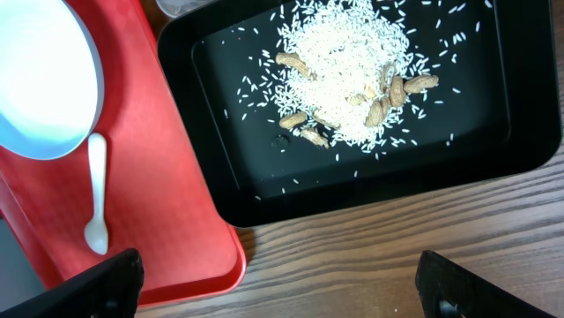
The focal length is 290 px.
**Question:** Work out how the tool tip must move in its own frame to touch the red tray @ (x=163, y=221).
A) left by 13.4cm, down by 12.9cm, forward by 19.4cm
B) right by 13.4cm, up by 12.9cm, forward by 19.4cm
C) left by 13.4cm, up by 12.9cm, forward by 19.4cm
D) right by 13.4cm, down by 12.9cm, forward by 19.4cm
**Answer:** A)

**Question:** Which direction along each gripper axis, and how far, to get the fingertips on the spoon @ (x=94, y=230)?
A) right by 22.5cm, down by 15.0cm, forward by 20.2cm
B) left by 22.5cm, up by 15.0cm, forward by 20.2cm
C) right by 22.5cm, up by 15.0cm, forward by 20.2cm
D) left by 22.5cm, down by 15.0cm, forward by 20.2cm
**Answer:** D)

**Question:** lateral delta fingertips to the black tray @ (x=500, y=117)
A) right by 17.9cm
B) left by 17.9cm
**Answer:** A)

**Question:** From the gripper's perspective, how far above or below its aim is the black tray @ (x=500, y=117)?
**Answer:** Up by 0.5cm

